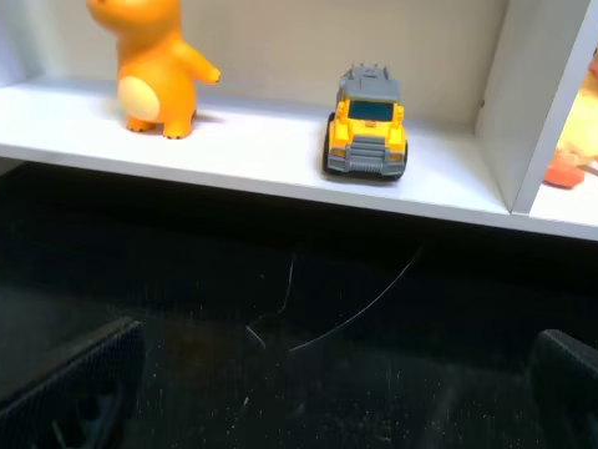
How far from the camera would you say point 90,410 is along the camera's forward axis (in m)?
0.083

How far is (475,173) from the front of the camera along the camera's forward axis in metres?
0.330

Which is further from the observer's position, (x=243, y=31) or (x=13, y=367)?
(x=243, y=31)

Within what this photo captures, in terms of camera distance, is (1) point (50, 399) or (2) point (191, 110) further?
(2) point (191, 110)

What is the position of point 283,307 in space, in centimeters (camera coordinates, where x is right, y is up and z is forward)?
(-1.2, -6.6, 32.4)

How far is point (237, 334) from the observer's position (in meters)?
0.299

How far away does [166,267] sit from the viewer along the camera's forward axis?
1.182 feet

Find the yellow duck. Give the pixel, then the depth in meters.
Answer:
(594,106), 0.313 meters

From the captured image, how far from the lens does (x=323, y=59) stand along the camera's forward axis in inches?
17.10

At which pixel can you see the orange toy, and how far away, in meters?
(157, 62), 0.329 meters

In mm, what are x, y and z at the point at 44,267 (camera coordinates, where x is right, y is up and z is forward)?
(-219, -37, 356)

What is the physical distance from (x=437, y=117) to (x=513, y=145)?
15.7cm

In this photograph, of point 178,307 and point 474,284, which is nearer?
point 178,307

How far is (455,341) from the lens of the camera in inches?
11.73

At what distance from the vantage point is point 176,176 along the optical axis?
1.055 feet

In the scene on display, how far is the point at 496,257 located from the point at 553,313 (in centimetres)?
7.7

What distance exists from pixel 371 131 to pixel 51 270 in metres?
0.291

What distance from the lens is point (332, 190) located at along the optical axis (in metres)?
0.297

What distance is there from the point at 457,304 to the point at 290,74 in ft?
0.982
